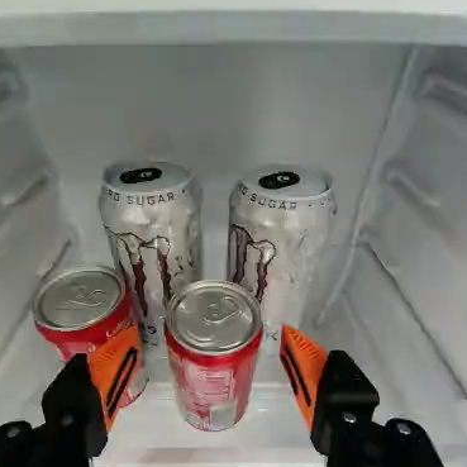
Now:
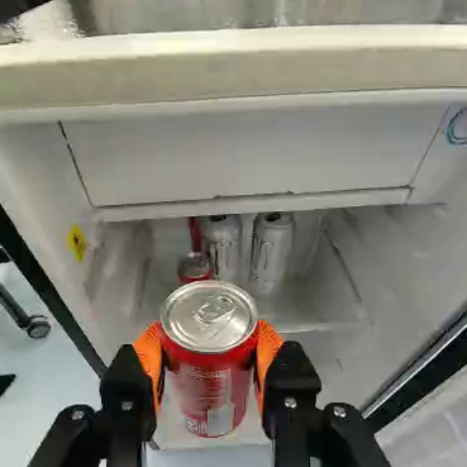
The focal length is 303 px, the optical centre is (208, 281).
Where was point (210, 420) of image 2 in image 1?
moved
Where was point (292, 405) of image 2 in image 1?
on the gripper
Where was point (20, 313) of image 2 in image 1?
out of view
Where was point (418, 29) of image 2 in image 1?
out of view
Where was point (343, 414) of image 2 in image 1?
on the gripper
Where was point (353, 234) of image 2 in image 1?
[443, 247]
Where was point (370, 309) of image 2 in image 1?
out of view
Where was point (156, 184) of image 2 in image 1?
out of view
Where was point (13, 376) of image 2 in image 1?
out of view
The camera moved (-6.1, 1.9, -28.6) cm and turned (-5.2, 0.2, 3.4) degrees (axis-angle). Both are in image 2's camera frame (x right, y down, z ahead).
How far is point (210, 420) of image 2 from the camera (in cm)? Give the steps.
In image 1: it moved, so can't triangulate
Estimated depth ≈ 20.1 cm
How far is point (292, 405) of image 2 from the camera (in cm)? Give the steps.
In image 1: it moves with the camera, so can't triangulate
Estimated depth ≈ 12.7 cm
